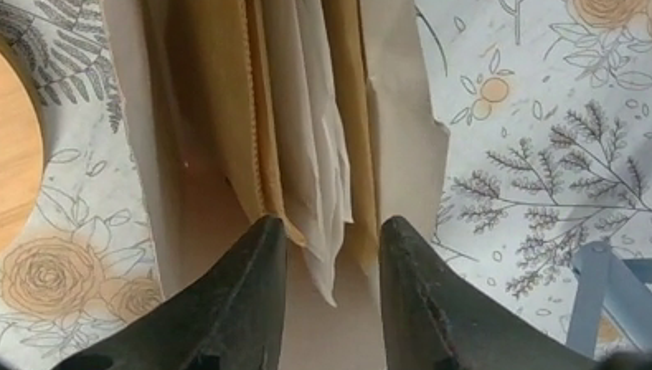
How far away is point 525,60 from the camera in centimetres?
30.0

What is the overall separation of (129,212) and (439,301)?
0.222 meters

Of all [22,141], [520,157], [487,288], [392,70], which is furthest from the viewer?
[487,288]

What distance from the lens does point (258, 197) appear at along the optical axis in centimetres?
17.4

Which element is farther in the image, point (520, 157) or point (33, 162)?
point (520, 157)

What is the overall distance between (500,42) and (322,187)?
0.152m

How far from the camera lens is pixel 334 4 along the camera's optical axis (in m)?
0.163

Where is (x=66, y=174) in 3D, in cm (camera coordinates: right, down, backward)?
(-10.2, -0.4, -28.2)

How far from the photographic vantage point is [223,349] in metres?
0.080

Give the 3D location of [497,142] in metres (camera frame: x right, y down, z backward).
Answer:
(0.076, -0.019, -0.317)

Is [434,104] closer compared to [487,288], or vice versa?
[434,104]

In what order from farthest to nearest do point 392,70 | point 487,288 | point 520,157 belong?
point 487,288, point 520,157, point 392,70

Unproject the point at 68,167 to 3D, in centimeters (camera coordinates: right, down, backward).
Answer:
(-10.1, -0.7, -28.0)

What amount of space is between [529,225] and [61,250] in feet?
0.694

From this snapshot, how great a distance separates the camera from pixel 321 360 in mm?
186

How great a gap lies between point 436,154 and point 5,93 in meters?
0.151

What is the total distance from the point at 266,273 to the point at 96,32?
0.174 meters

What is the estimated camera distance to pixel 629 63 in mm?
311

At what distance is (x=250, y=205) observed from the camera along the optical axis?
179 mm

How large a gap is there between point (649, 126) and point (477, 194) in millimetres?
88

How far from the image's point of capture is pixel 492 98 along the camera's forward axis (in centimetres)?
30.5

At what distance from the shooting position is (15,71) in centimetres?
23.4

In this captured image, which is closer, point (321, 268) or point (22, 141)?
point (321, 268)
